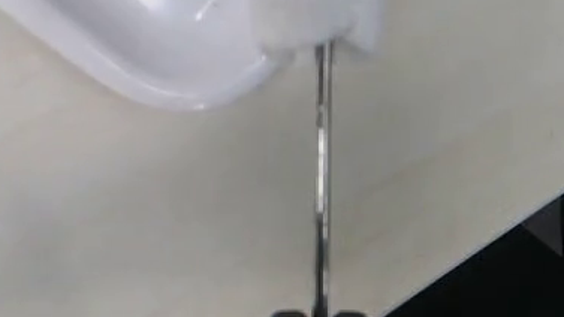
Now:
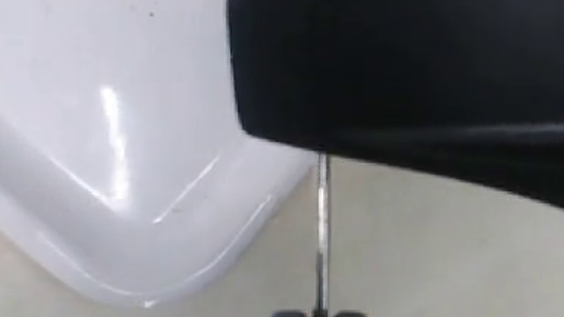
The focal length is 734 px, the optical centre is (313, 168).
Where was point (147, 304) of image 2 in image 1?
[198, 106]
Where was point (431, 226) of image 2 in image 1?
[504, 19]
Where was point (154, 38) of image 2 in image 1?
out of view
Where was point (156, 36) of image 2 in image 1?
out of view
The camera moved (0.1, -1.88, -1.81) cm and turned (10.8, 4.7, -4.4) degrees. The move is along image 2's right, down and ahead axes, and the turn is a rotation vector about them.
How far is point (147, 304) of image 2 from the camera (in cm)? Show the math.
Same point in image 1: (198, 106)
Lens distortion: small
With the camera's turn undone = (198, 106) rotated by (-10.8, -4.7, 4.4) degrees = (135, 234)
Shift in y = 234 - 304 = -70 px
Pixels from centre = 234 - 168 = 66 px
Depth = (focal length × move down - pixels from centre × move ahead) / shift = (734 × (-1.88) - 66 × (-1.81)) / (-70) = (-1379.92 - (-119.46)) / (-70) = -1260.46 / (-70) = 18.0 cm
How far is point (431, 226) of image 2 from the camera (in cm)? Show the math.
Same point in image 1: (504, 19)
Lens distortion: small
With the camera's turn undone = (504, 19) rotated by (-10.8, -4.7, 4.4) degrees = (443, 173)
Shift in y = 173 - 226 = -53 px
Pixels from centre = 173 - 168 = 5 px
Depth = (focal length × move down - pixels from centre × move ahead) / shift = (734 × (-1.88) - 5 × (-1.81)) / (-53) = (-1379.92 - (-9.05)) / (-53) = -1370.87 / (-53) = 25.9 cm
